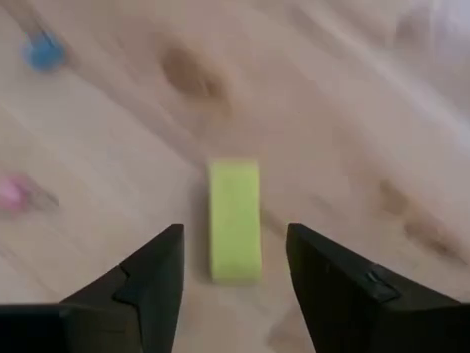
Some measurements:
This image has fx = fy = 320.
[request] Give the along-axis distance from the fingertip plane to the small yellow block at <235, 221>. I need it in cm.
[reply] approximately 2.2 cm
